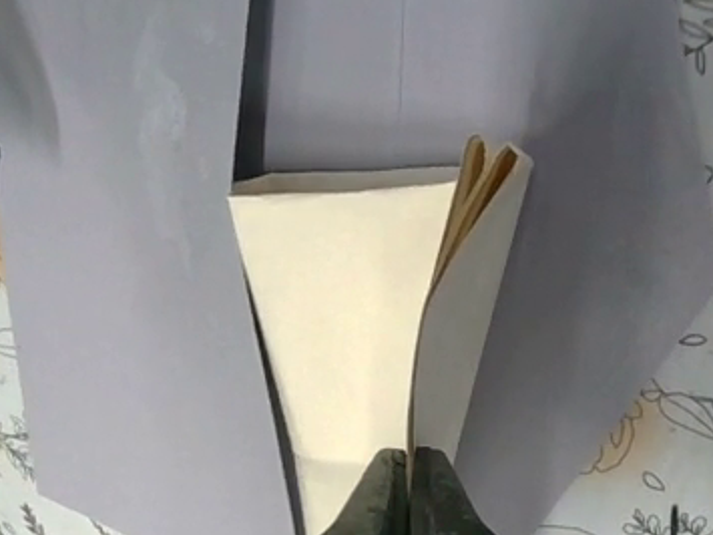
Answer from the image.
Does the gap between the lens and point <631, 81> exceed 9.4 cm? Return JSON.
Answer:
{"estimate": true}
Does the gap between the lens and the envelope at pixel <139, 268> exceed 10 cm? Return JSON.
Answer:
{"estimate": true}
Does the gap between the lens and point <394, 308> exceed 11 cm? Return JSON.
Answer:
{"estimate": true}
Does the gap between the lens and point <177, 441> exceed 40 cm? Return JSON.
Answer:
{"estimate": false}
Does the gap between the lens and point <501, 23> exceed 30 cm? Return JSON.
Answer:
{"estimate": false}
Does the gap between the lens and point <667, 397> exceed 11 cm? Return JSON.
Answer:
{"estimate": true}
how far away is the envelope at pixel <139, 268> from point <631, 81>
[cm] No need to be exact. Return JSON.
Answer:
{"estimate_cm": 12}
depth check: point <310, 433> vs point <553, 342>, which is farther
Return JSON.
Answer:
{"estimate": "point <310, 433>"}
